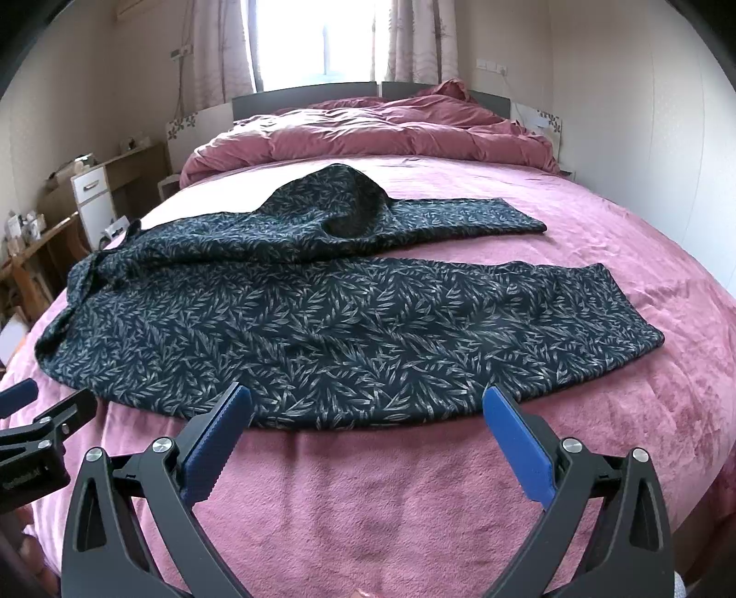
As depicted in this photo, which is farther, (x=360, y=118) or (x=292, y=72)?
(x=292, y=72)

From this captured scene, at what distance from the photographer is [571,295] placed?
0.262 meters

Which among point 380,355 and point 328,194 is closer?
point 380,355

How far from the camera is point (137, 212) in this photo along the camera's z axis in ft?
4.766

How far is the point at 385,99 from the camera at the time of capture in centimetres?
143.1

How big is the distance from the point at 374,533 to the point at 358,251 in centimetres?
28.5

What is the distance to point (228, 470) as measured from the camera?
0.151 m

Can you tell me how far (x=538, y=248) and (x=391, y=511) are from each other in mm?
381

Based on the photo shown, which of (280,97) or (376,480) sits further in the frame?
(280,97)

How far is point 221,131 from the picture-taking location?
142.7cm

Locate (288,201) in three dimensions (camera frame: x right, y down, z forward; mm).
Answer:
(-121, -168, 409)

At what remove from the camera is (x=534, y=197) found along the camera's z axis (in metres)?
0.573

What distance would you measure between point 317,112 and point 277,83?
738mm

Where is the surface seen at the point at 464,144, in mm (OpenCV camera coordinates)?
(416, -698, 1008)

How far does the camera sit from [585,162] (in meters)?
1.464

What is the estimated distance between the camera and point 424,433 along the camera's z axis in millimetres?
175

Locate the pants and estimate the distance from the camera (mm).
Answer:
(349, 322), 246 mm

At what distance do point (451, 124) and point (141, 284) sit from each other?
1497mm

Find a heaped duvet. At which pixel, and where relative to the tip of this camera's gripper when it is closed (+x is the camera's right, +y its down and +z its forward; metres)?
(368, 137), offset (0.005, -0.697, 0.824)
